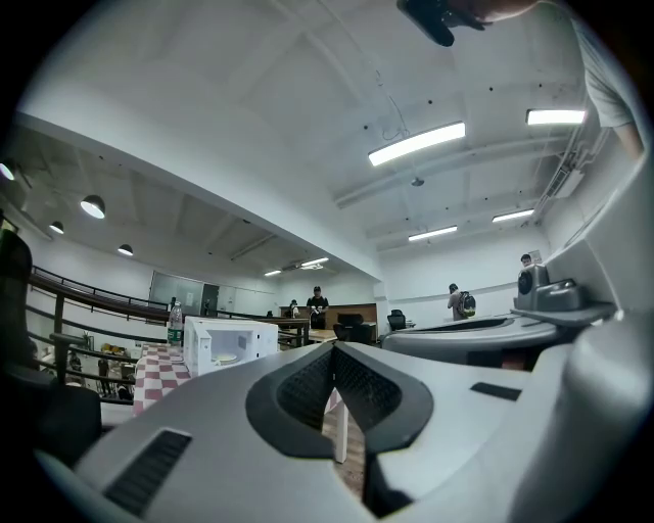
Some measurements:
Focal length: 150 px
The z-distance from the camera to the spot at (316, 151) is 91.3 in.
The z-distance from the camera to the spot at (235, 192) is 57.3 in.
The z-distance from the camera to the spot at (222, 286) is 210.6 in.
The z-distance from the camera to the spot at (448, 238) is 159.0 in.
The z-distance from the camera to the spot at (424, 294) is 165.3 in.
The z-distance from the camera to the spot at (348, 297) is 216.3 in.
